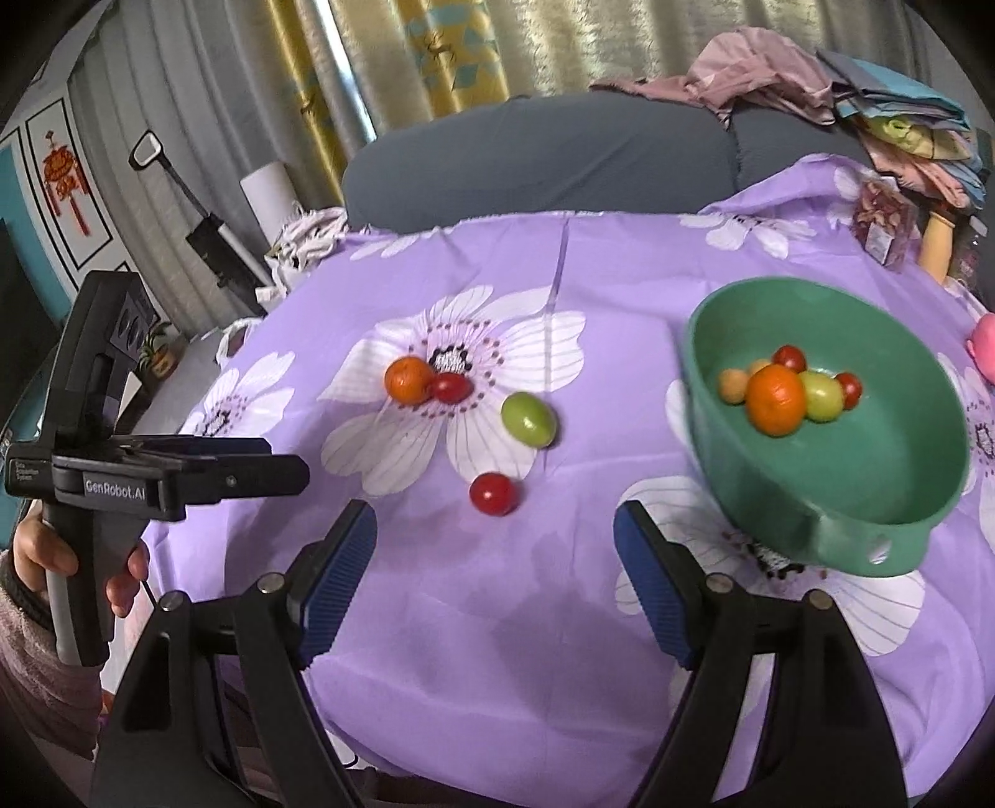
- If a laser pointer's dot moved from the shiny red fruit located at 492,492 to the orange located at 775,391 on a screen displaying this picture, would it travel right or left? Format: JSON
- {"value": "right"}
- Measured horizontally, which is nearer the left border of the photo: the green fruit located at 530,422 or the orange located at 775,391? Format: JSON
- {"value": "the green fruit"}
